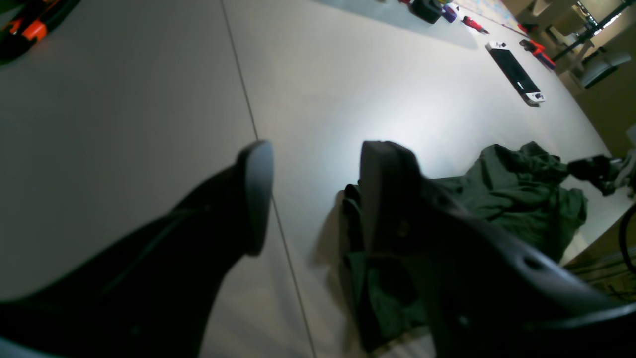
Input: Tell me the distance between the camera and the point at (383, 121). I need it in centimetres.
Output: approximately 41.8 centimetres
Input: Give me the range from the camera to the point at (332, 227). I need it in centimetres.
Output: approximately 29.5 centimetres
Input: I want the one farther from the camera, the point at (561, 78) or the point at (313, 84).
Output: the point at (561, 78)
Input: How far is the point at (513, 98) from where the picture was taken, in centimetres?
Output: approximately 72.3 centimetres
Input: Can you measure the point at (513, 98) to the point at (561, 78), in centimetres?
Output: approximately 63.5 centimetres
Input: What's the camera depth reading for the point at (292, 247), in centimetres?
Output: approximately 26.5 centimetres
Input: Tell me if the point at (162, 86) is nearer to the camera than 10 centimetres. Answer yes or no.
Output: no
